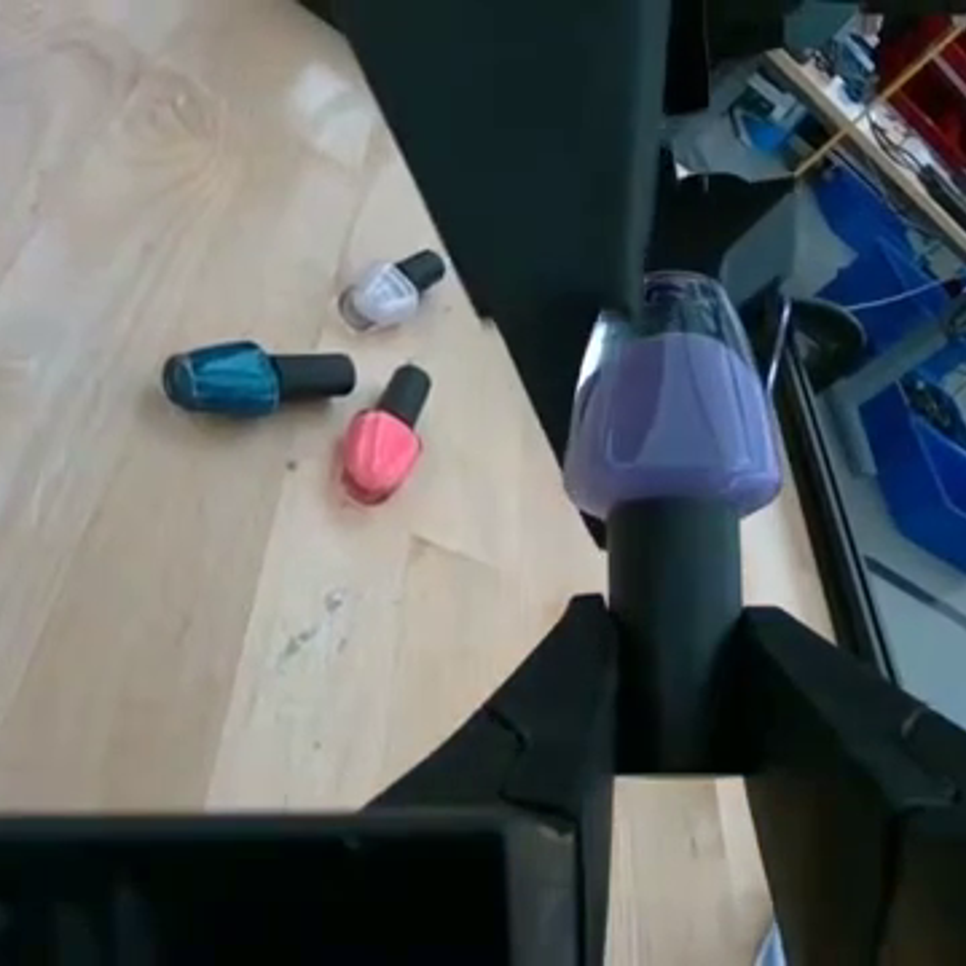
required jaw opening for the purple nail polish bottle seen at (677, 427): 2.3 centimeters.
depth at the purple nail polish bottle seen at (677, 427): 10.1 centimeters.
